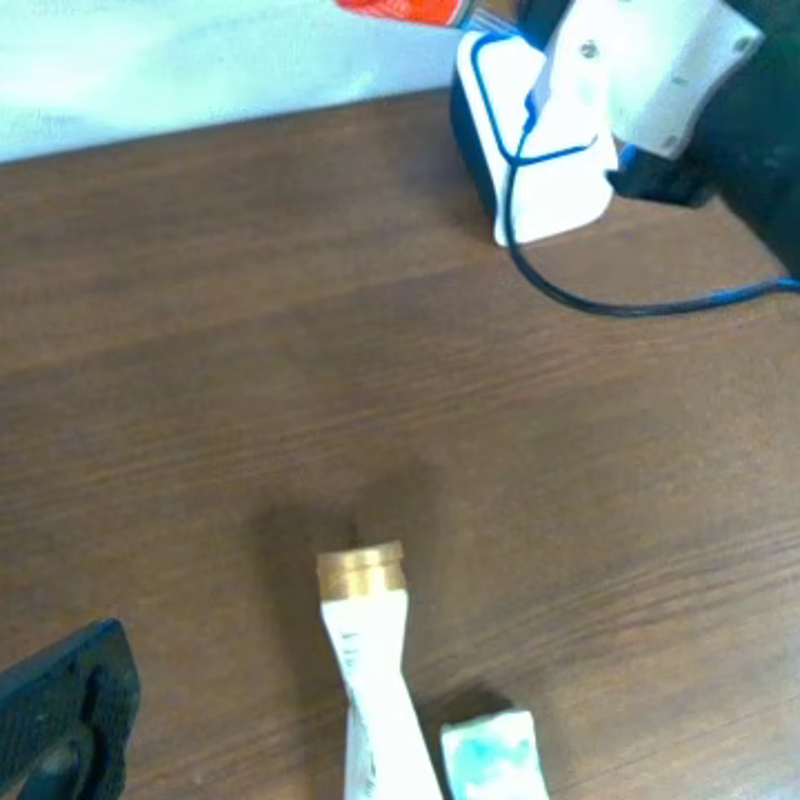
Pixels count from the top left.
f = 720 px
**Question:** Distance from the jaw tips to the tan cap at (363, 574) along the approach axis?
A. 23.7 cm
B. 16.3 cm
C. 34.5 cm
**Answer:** A. 23.7 cm

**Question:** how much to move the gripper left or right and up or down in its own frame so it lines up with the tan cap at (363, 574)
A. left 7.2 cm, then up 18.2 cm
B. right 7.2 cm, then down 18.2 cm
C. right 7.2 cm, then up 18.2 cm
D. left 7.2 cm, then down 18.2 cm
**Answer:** D. left 7.2 cm, then down 18.2 cm

